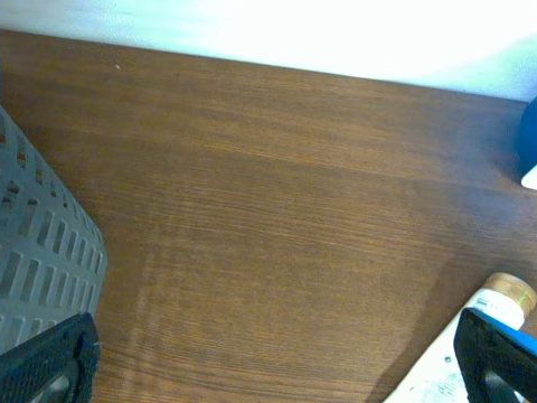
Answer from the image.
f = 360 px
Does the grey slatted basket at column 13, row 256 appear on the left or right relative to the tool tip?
Left.
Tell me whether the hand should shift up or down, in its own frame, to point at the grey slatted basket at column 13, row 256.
Down.
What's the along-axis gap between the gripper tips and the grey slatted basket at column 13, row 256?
About 4.5 in.
